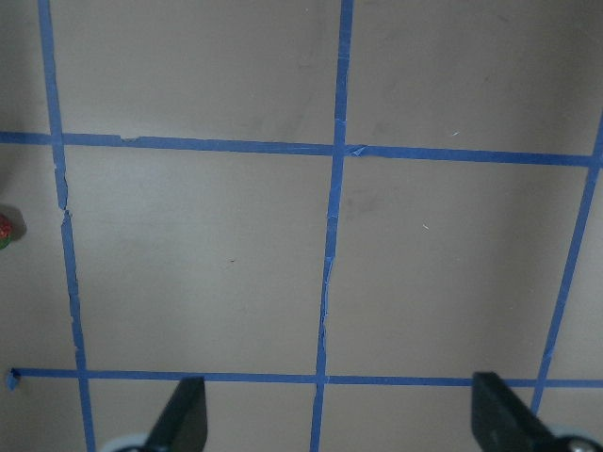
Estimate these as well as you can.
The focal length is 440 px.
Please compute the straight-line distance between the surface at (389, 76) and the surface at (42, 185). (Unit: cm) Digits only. 31.6
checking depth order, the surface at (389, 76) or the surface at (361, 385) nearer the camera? surface at (389, 76)
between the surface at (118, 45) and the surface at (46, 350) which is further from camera surface at (46, 350)
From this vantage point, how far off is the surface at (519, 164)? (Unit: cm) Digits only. 39.4
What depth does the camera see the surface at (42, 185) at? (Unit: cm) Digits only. 38.5
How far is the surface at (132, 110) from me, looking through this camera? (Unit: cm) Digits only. 36.9
